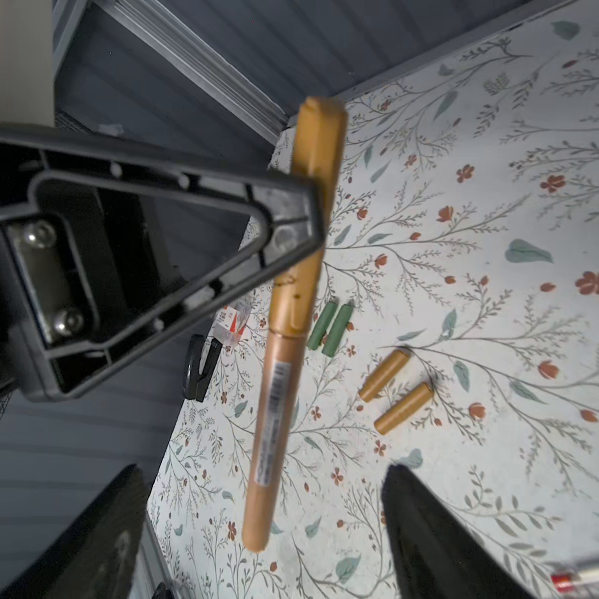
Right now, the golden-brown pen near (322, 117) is 3.5 inches from the gripper tips.
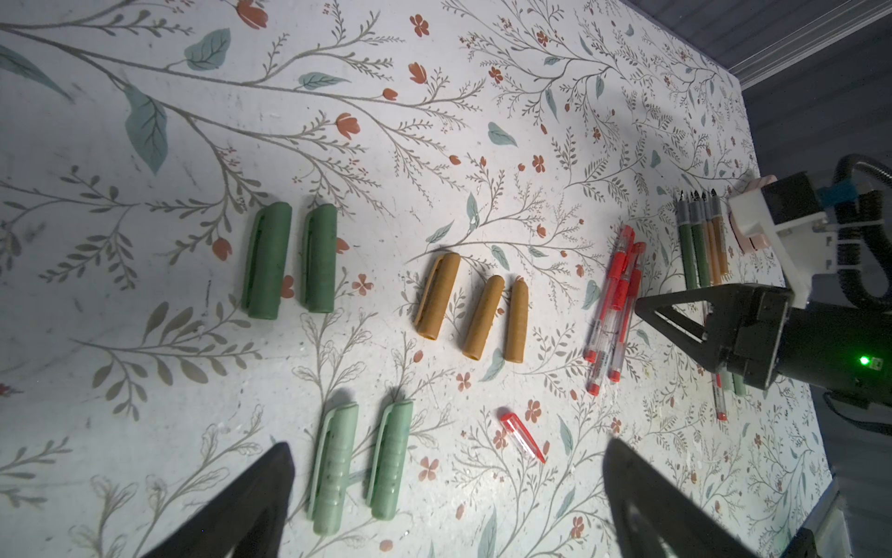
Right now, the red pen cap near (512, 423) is 5.8 inches from the gripper tips.
